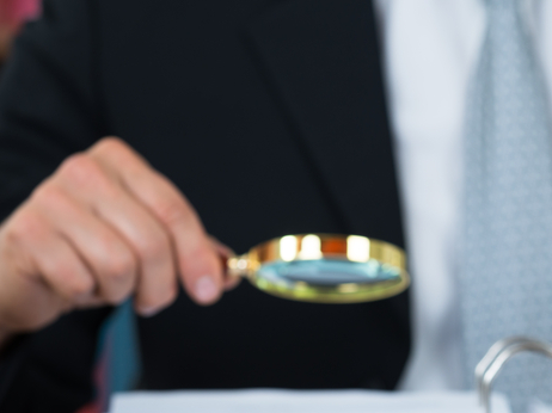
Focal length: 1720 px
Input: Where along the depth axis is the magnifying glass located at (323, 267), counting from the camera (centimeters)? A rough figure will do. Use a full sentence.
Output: Relative to the camera, the magnifying glass located at (323, 267) sits at a depth of 102cm.
